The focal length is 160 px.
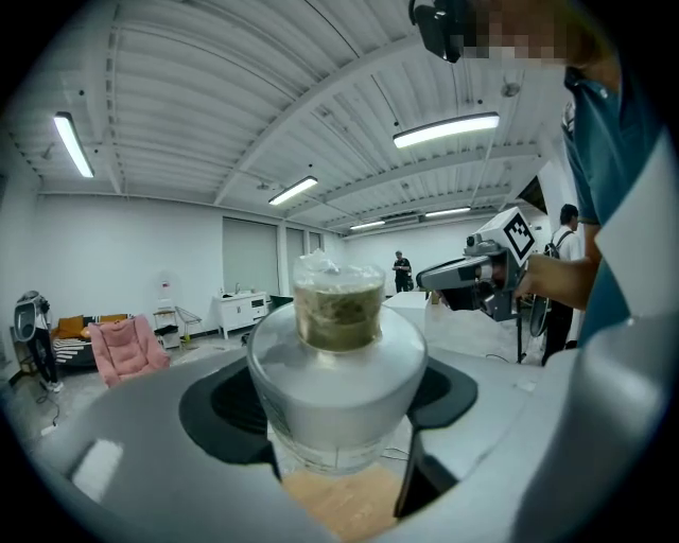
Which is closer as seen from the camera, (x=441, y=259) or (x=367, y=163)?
(x=367, y=163)

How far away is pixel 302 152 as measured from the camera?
1992 mm

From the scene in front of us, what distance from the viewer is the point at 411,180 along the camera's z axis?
292.7 cm

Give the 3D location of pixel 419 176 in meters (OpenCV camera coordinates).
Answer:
(1.643, -1.867, 2.734)

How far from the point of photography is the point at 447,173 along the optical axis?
8.234ft

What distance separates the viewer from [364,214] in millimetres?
4837

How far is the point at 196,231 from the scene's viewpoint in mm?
2609

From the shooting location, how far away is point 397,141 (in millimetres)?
1449

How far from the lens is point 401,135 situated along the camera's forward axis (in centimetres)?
135.7

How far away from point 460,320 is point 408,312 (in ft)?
5.45

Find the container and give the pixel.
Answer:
(337,349)

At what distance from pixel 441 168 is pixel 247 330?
15.907 feet

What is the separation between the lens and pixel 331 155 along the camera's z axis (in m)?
2.12

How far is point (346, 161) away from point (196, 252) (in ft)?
10.88

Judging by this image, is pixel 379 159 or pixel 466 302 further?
pixel 379 159

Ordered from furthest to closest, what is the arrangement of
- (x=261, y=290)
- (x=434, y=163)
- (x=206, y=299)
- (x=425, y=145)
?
1. (x=261, y=290)
2. (x=206, y=299)
3. (x=434, y=163)
4. (x=425, y=145)

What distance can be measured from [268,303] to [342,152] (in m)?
3.85

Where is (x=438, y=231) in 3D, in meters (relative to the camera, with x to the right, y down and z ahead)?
(3.438, -1.288, 4.836)
